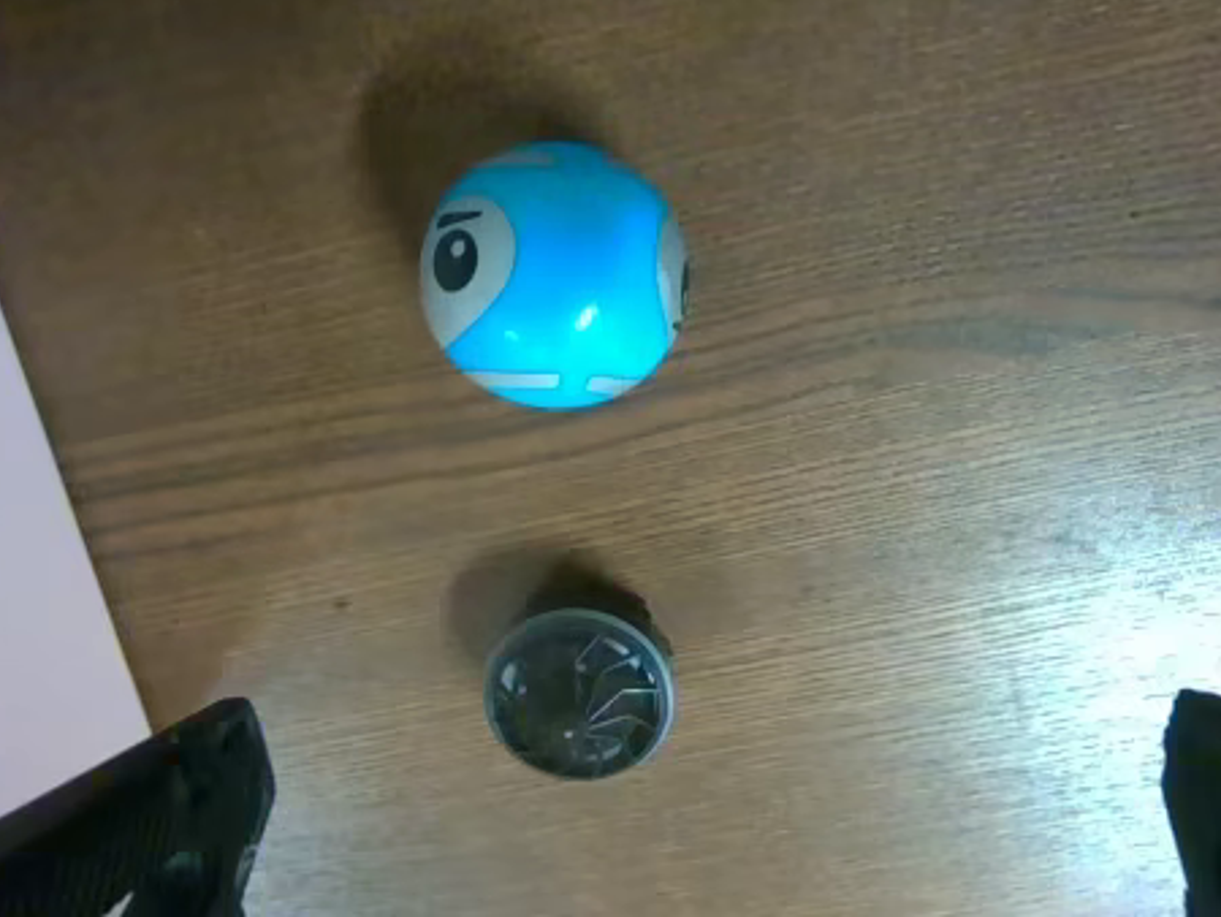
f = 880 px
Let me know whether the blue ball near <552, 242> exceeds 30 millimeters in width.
yes
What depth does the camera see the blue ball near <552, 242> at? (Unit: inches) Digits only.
7.0
